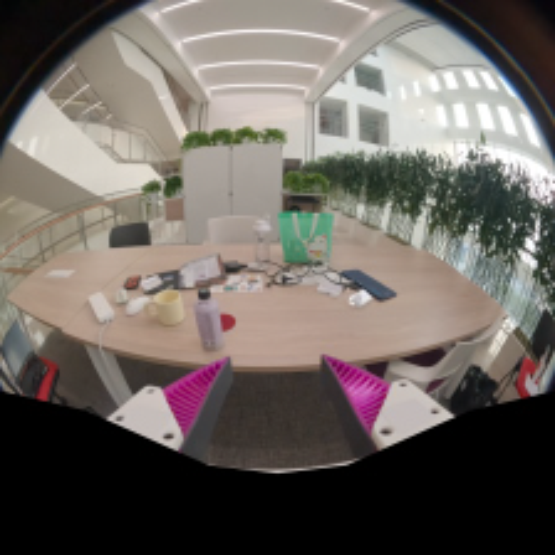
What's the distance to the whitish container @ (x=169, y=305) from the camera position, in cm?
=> 59.1 centimeters.
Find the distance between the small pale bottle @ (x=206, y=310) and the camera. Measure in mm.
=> 487 millimeters.
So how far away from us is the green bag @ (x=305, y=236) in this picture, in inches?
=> 41.6 inches.
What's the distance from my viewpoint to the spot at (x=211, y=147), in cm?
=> 280.4 centimeters.
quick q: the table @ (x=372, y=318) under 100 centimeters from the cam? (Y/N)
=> Y.
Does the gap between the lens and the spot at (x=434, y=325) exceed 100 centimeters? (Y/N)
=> N.
